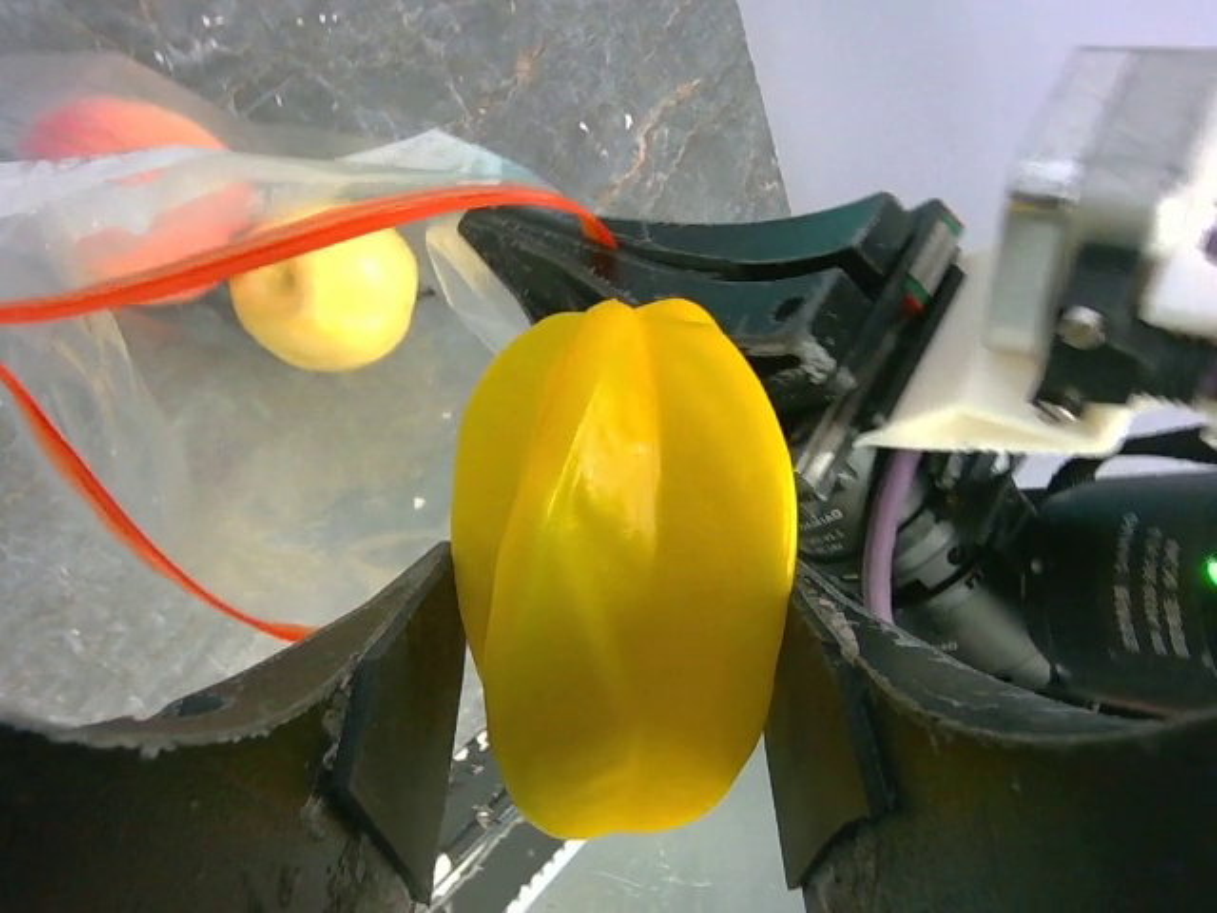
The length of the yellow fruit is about 8.8 cm.
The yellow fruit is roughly 5.5 cm across.
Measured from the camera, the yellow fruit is 11.0 cm away.
